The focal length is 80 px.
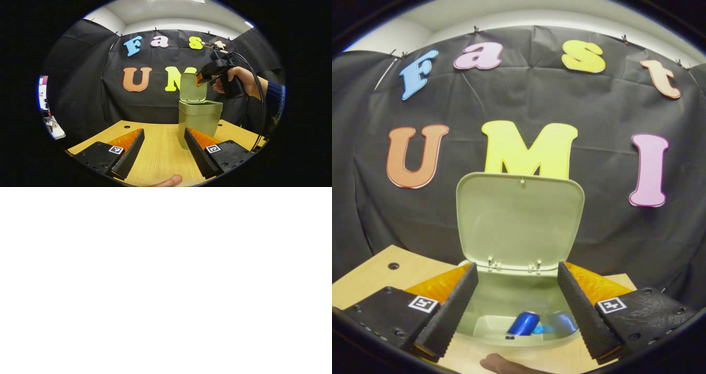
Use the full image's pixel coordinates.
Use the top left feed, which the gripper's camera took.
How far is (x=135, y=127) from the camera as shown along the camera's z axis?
1.855ft

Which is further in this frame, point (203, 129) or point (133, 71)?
point (133, 71)

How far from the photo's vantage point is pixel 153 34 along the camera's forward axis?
746mm

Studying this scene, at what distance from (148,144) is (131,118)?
0.464m

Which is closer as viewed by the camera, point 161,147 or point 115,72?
point 161,147

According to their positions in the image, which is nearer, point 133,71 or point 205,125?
point 205,125

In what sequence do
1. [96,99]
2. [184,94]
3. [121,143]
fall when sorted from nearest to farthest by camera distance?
[121,143] < [184,94] < [96,99]

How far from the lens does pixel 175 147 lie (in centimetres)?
34.4

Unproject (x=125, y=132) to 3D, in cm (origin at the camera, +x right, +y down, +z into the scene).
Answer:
(-26.6, 28.0, 46.8)

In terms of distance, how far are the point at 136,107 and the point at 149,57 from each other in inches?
23.38

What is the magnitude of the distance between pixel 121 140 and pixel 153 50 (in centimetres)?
93.0

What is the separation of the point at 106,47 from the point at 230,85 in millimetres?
1138

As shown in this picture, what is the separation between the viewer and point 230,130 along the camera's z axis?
42.4 cm

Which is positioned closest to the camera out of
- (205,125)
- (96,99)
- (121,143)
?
(121,143)

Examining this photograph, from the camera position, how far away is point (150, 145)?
352mm

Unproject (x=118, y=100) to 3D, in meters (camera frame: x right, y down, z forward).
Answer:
(-0.457, 0.056, 0.725)

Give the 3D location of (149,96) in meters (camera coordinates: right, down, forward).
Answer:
(-0.148, 0.006, 0.763)

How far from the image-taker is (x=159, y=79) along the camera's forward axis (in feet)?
2.560

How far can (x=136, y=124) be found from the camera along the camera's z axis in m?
0.639

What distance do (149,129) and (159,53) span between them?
2.692 feet

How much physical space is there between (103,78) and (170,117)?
82.0 centimetres

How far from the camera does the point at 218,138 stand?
1.207ft

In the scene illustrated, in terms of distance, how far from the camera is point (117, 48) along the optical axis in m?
0.705
